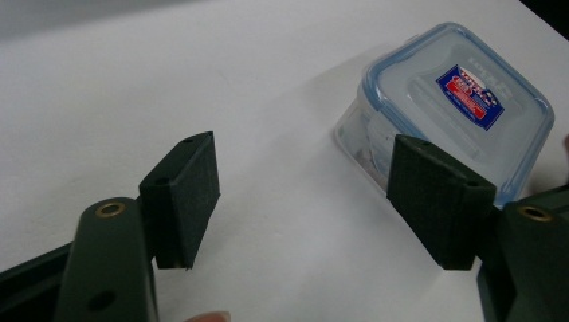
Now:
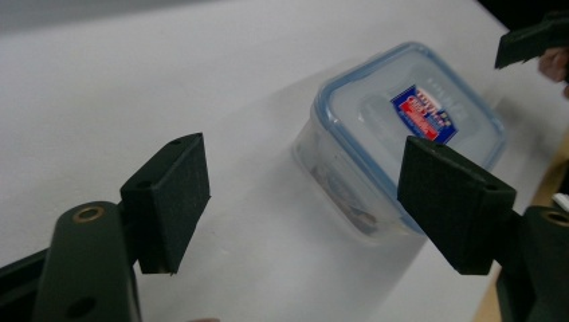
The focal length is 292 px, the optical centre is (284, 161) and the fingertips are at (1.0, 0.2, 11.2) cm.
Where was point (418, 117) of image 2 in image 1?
[464, 96]
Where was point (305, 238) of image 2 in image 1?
[353, 221]
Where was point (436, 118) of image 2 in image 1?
[482, 97]
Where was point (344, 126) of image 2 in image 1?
[395, 106]
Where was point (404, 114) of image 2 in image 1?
[451, 94]
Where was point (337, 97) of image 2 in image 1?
[385, 77]
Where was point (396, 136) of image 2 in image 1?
[446, 115]
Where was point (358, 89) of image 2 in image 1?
[404, 69]
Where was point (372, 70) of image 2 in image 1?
[414, 51]
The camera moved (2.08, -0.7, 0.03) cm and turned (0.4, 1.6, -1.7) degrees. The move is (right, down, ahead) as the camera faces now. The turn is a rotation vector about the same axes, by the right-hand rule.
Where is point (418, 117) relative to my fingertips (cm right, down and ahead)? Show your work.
Same point in image 1: (464, 96)
Lens distortion: small
Corrected for the turn = (464, 96) rotated by (-0.4, -1.6, 1.7) degrees = (454, 104)
Disparity in x = 454 - 418 = 36 px
Pixels from centre = 454 - 284 = 170 px
Depth = (focal length * move right - pixels from centre * move ahead) / disparity = (292 * 2.08 - 170 * 0.03) / 36 = (607.36 - 5.1) / 36 = 602.26 / 36 = 16.7 cm
Right of the camera = (x - centre x) * depth / focal length = (418 - 284) * 16.7 / 292 = 7.7 cm
Down from the camera = (y - centre y) * depth / focal length = (117 - 161) * 16.7 / 292 = -2.5 cm
From the fingertips = (right, down, depth) - fingertips = (7.7, -2.5, 16.7) - (1.0, 0.2, 11.2) = (6.7, -2.7, 5.5) cm
Between the fingers? no
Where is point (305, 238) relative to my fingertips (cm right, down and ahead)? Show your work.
Same point in image 1: (353, 221)
Lens distortion: small
Corrected for the turn = (353, 221) rotated by (-0.4, -1.6, 1.7) degrees = (343, 225)
Disparity in x = 343 - 305 = 38 px
Pixels from centre = 343 - 284 = 59 px
Depth = (focal length * move right - pixels from centre * move ahead) / disparity = (292 * 2.08 - 59 * 0.03) / 38 = (607.36 - 1.77) / 38 = 605.59 / 38 = 15.9 cm
Right of the camera = (x - centre x) * depth / focal length = (305 - 284) * 15.9 / 292 = 1.1 cm
Down from the camera = (y - centre y) * depth / focal length = (238 - 161) * 15.9 / 292 = 4.2 cm
From the fingertips = (right, down, depth) - fingertips = (1.1, 4.2, 15.9) - (1.0, 0.2, 11.2) = (0.1, 4.0, 4.7) cm
Between the fingers? no
